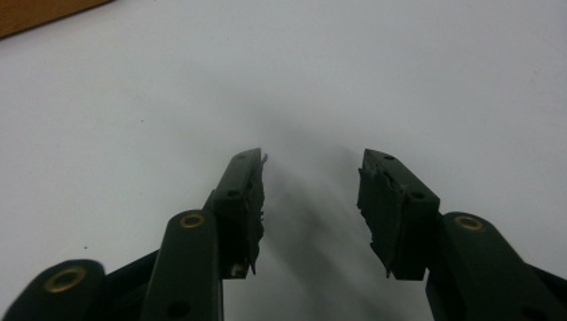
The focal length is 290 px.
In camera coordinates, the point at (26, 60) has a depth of 5.8 inches.
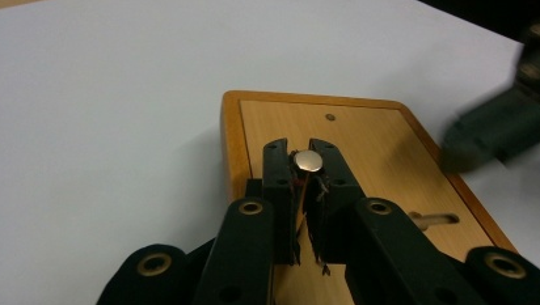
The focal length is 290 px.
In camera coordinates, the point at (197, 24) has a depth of 11.2 inches.
